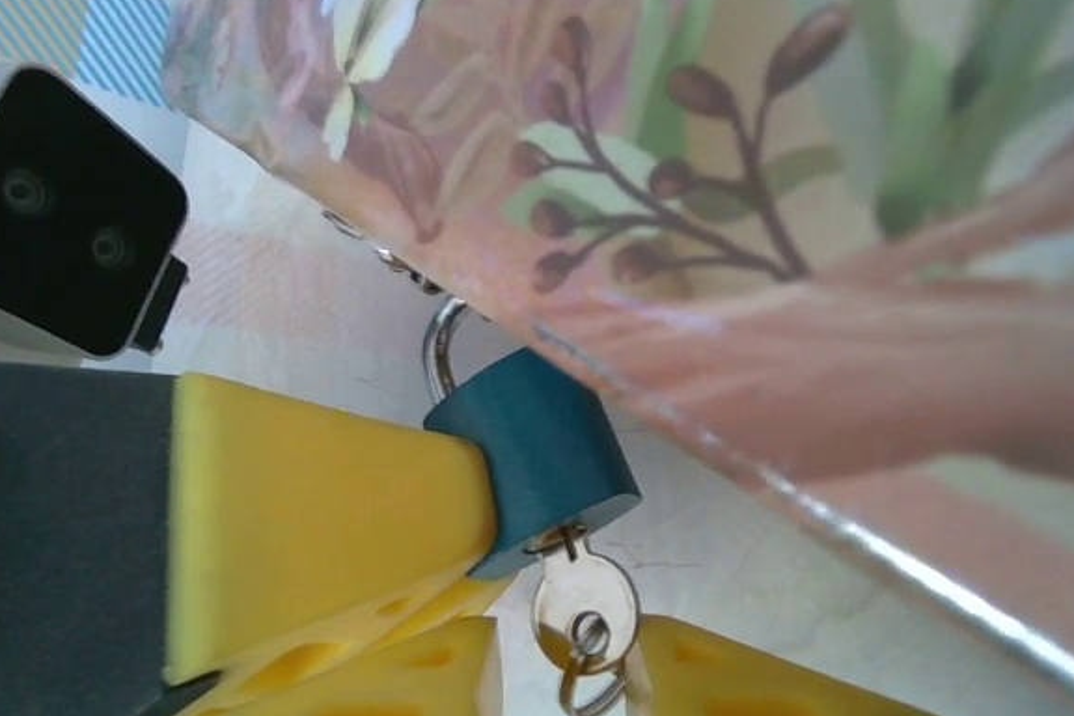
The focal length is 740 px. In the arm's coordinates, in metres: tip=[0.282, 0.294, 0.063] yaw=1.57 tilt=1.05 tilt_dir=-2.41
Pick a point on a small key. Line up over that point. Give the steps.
Small key: at (584, 603)
Spot straight below the gripper: (560, 653)
Error right in the image ≈ 0.001 m
Error up in the image ≈ 0.006 m
Image right, in the arm's axes = (cos(yaw), sin(yaw)) = (cos(1.57), sin(1.57)) = (0.001, 1.000)
Image up, in the arm's axes = (-sin(yaw), cos(yaw)) = (-1.000, 0.001)
Move = error right × image right + error up × image up = 0.001 × (0.001, 1.000) + 0.006 × (-1.000, 0.001) = (-0.006, 0.001) m
Goal = tip + move = (0.282, 0.294) + (-0.006, 0.001) = (0.276, 0.295) m
Length of the move = √((-0.006)² + 0.001²) = 0.006 m
Lined up to begin with (within 0.02 m)? 0.006 < 0.02, so yes
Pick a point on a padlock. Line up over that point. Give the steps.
Padlock: at (543, 431)
Spot straight below the gripper: (560, 653)
Error right in the image ≈ -0.001 m
Error up in the image ≈ 0.028 m
Image right, in the arm's axes = (cos(yaw), sin(yaw)) = (cos(1.57), sin(1.57)) = (0.001, 1.000)
Image up, in the arm's axes = (-sin(yaw), cos(yaw)) = (-1.000, 0.001)
Move = error right × image right + error up × image up = -0.001 × (0.001, 1.000) + 0.028 × (-1.000, 0.001) = (-0.028, -0.001) m
Goal = tip + move = (0.282, 0.294) + (-0.028, -0.001) = (0.254, 0.293) m
Length of the move = √((-0.028)² + (-0.001)²) = 0.028 m
Lined up to begin with (within 0.02 m)? 0.028 ≥ 0.02, so no
